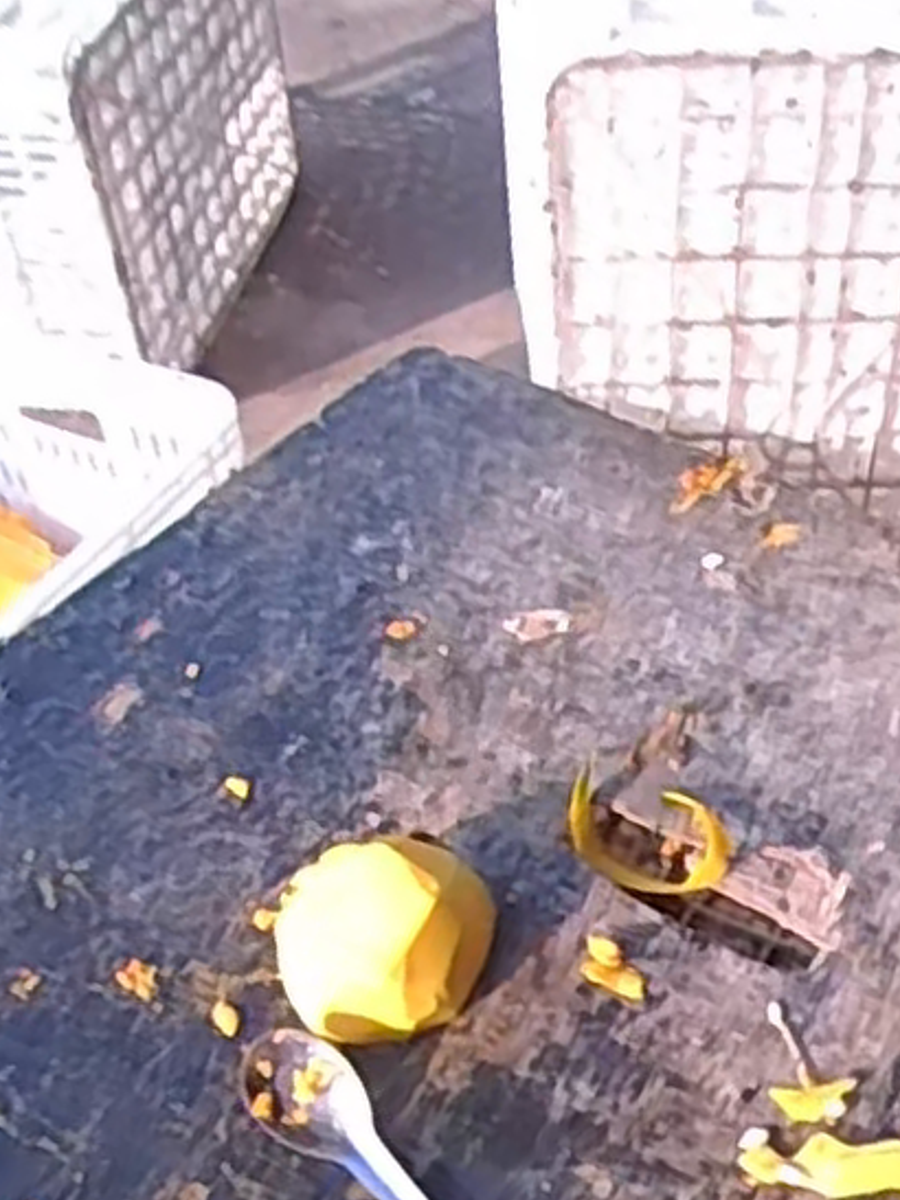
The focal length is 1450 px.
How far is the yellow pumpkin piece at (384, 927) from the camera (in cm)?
60.7
